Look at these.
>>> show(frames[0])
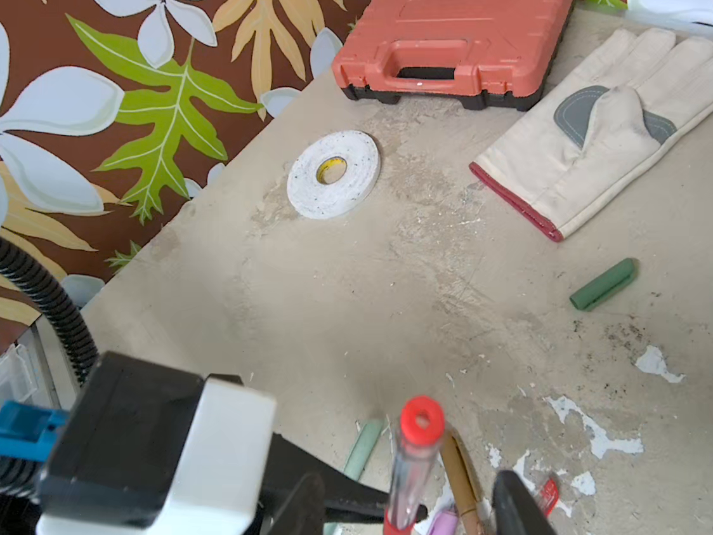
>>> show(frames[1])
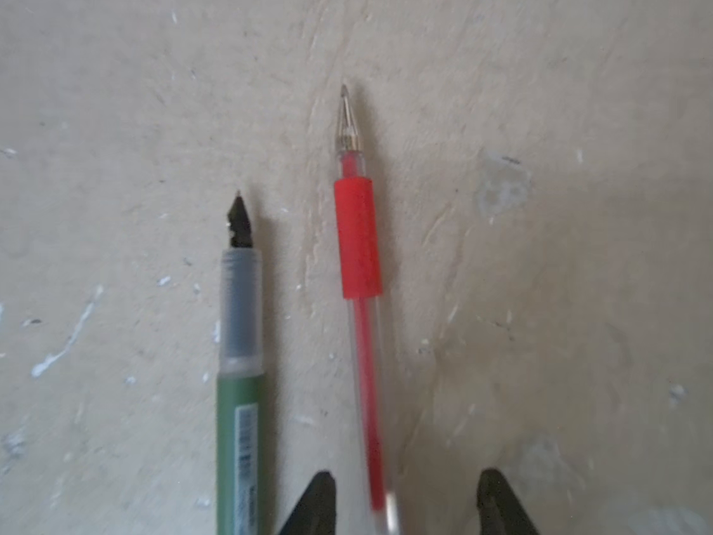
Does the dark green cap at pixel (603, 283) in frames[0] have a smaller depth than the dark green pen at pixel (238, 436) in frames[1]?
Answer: no
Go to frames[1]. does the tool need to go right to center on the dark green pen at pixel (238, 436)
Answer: no
